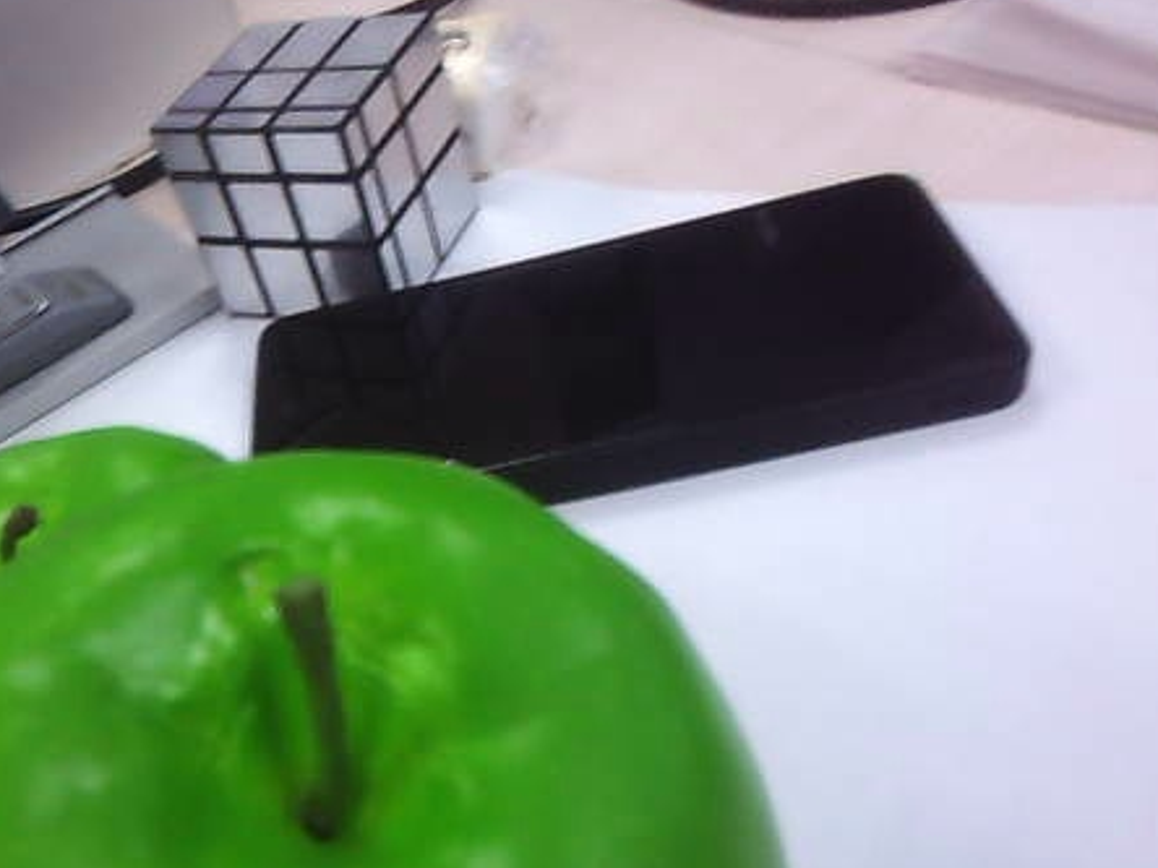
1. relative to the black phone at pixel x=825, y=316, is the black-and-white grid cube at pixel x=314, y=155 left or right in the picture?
left
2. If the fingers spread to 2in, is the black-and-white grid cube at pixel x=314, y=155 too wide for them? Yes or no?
yes
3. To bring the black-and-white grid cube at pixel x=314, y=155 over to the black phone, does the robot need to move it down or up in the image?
down
